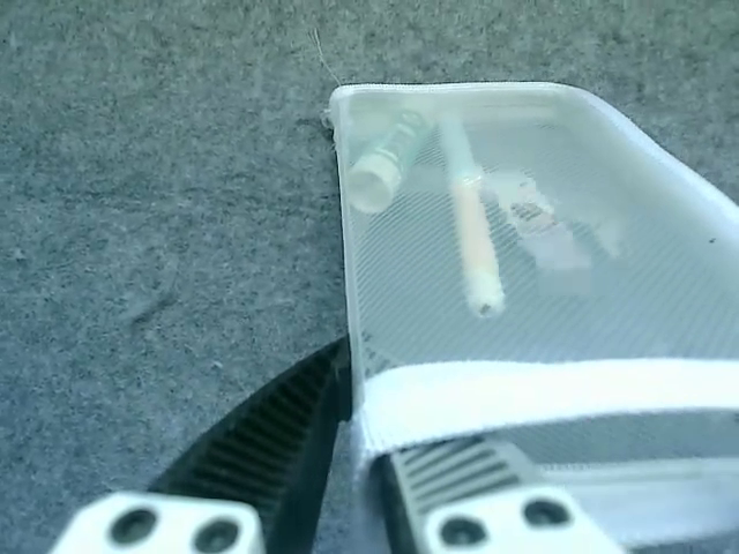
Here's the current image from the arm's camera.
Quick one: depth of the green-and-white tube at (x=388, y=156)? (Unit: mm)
251 millimeters from the camera.
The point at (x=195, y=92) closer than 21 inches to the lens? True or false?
true
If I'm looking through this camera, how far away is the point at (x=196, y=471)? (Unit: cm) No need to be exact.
Roughly 9 centimeters from the viewpoint.
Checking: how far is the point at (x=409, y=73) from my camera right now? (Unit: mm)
Around 269 millimeters.
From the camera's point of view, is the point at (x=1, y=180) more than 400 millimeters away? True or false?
false
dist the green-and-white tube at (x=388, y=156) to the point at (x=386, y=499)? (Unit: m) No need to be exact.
About 0.18 meters, straight-line.
